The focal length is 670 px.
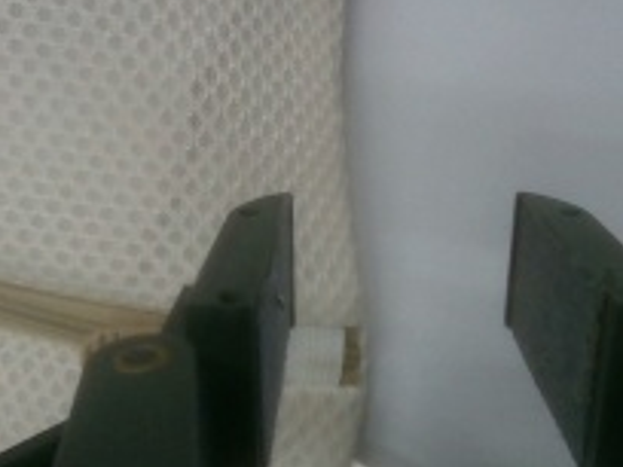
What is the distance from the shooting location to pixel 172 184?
0.143 m

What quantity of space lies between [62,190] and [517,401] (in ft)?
0.365

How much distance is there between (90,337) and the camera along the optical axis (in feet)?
0.496

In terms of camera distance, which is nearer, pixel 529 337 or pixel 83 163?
pixel 529 337

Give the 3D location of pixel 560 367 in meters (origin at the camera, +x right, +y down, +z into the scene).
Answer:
(0.031, 0.016, 0.081)

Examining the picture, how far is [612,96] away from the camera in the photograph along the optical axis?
147 mm

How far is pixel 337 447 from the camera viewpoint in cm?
14.1

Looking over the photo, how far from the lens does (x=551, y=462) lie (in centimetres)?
14.0

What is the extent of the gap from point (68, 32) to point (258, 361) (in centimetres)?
10.5

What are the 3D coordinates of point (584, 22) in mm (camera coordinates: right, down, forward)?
(64, -50, 151)

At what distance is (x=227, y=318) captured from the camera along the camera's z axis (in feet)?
0.246

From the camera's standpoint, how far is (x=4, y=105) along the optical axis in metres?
0.156

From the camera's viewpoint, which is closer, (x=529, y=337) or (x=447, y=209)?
(x=529, y=337)

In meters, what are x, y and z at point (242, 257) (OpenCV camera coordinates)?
(-0.009, 0.003, 0.086)

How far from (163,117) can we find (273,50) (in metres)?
0.030

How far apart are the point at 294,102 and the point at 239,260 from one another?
76 millimetres

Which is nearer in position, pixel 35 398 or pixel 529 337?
pixel 529 337

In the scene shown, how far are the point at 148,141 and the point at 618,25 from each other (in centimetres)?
11.0

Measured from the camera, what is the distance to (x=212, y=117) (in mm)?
145

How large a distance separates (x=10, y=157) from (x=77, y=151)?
0.019 metres

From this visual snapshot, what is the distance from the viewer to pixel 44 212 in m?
0.155
